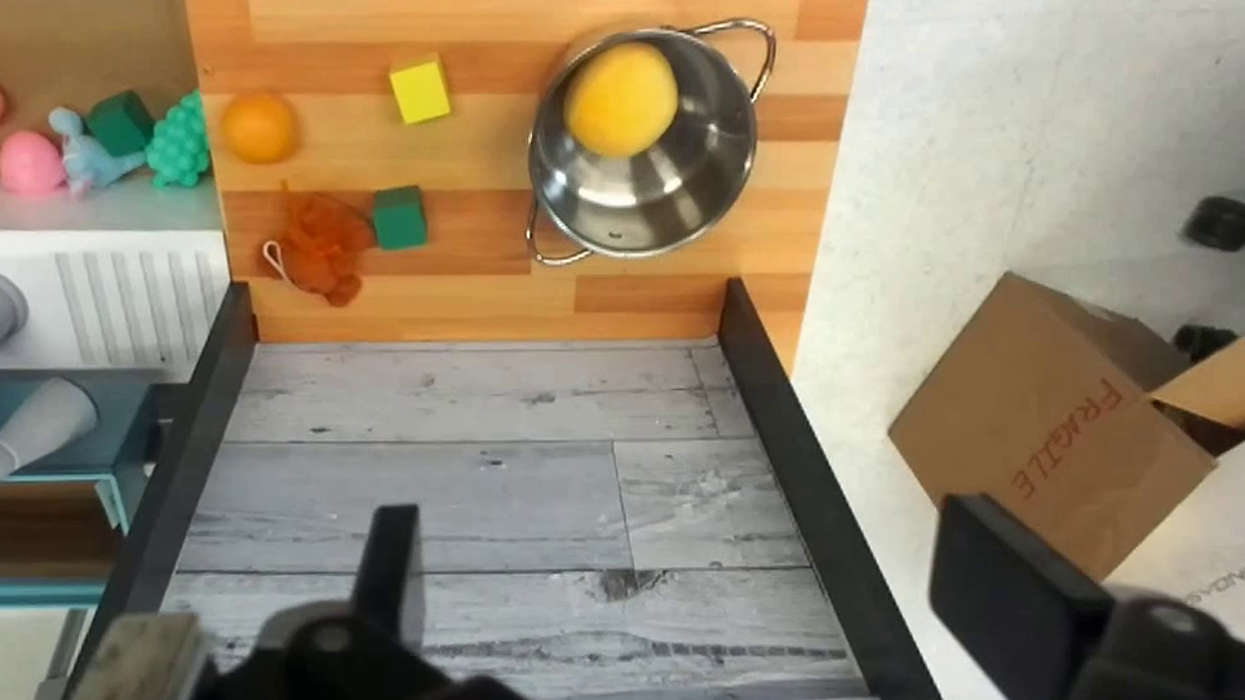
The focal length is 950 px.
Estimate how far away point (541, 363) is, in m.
0.641
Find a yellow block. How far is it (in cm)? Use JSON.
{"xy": [419, 89], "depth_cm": 54.5}
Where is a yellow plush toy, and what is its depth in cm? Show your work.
Pixel: (621, 100)
Edge pixels: (580, 143), (665, 58)
Size in pixels = sqrt((665 - 580)^2 + (143 - 58)^2) = 120 px
Actual size: about 6.8 cm
Distance from the camera = focal length * actual size / size in pixels = 950 * 6.8 / 120 = 53.8 cm
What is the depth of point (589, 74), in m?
0.540
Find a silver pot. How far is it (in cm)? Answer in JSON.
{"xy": [700, 185], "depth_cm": 58.8}
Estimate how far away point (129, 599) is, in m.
0.428
